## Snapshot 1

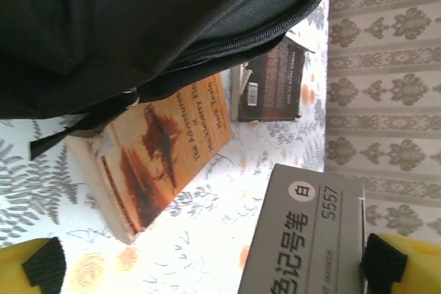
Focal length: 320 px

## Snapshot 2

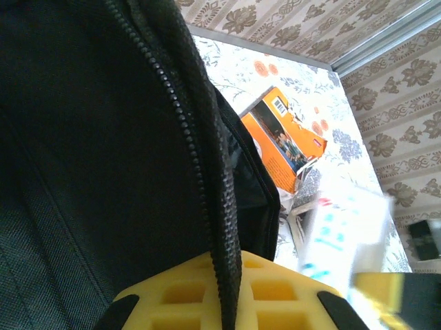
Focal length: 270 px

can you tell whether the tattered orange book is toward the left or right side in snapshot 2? right
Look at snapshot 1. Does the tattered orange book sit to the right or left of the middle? left
